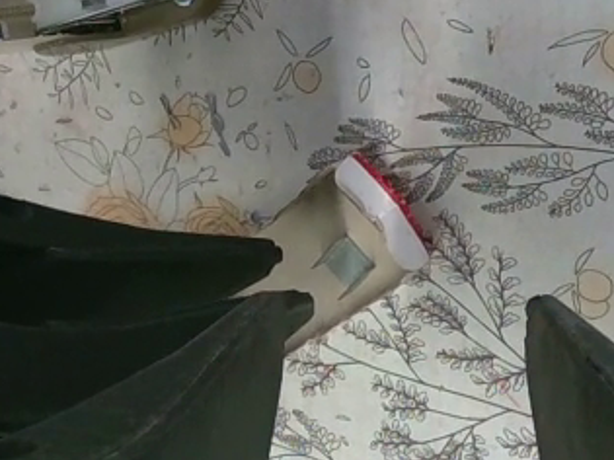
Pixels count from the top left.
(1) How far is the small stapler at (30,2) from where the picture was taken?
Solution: 0.239 m
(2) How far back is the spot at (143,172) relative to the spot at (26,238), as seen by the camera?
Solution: 0.102 m
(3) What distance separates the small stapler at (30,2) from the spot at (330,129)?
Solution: 0.099 m
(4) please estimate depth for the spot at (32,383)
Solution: 0.128 m
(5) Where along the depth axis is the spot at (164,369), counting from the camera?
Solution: 0.106 m
